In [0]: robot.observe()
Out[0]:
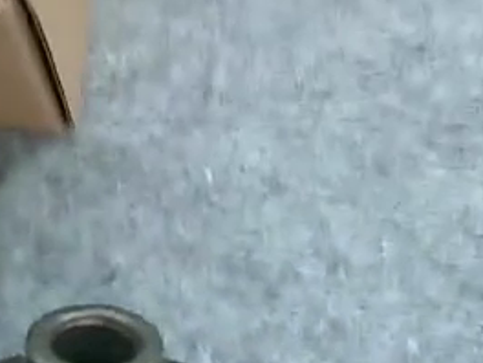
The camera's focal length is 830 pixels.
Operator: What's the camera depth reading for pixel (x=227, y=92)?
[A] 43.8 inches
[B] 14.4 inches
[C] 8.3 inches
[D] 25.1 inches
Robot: C
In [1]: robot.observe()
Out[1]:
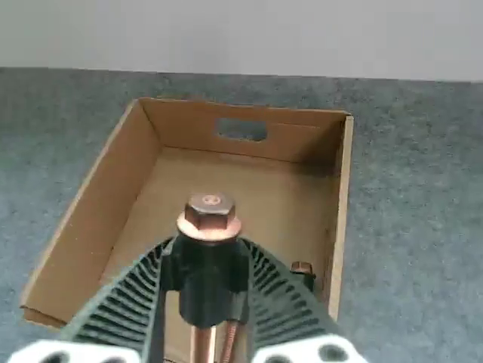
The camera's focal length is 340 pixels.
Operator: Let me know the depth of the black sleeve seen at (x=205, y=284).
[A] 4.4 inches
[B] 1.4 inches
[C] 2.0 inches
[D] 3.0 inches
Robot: A
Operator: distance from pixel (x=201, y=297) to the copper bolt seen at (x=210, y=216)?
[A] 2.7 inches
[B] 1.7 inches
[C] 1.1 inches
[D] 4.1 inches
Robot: C
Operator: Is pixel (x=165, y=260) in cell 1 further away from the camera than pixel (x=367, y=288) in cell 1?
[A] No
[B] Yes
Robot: A
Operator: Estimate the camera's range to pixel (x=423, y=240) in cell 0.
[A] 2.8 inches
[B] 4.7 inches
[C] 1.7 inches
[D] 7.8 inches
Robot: D
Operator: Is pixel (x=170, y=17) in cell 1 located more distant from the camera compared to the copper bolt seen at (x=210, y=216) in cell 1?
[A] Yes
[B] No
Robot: A
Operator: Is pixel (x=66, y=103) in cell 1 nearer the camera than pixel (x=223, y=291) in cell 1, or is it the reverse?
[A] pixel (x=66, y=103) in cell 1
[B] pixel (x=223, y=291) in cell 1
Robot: B
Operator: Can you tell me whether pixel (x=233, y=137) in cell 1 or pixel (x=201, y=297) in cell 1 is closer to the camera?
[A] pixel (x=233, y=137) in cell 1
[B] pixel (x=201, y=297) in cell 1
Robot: B
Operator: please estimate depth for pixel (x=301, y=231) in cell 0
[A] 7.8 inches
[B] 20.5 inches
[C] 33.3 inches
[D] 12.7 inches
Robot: A
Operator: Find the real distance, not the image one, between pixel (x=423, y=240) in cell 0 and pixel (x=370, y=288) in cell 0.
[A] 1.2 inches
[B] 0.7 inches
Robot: B
